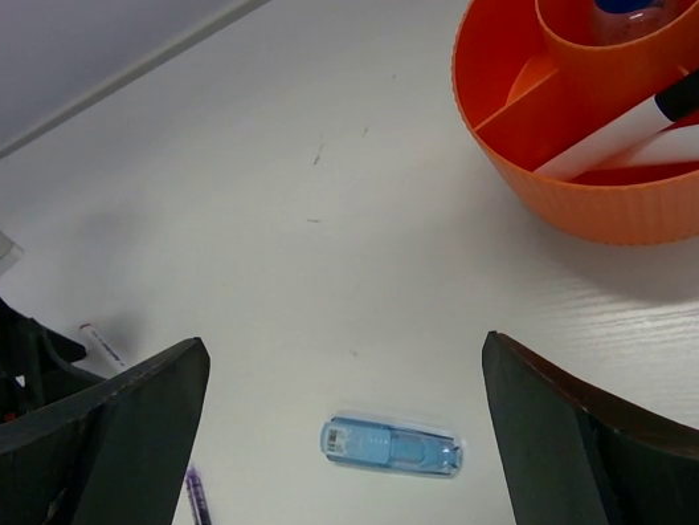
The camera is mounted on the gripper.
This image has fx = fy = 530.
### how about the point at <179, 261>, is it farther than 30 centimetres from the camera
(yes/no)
yes

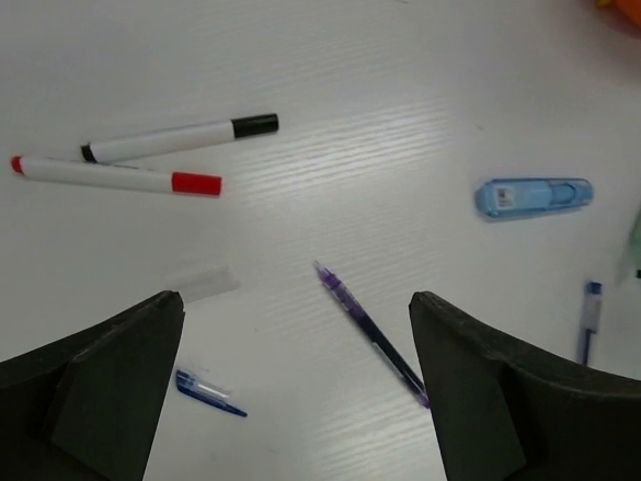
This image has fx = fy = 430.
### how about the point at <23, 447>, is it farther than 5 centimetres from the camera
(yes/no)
yes

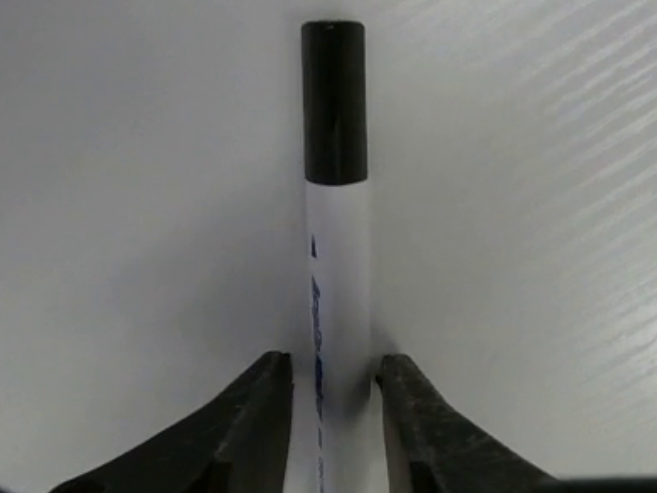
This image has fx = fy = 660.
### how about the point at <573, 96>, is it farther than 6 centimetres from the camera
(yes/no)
yes

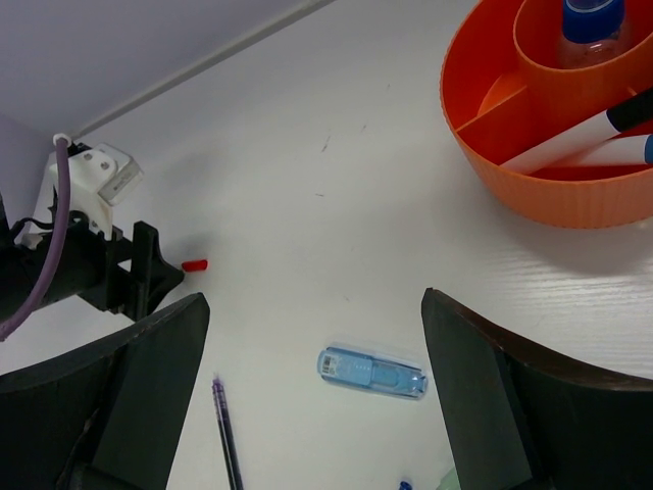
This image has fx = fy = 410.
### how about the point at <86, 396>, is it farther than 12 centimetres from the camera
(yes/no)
no

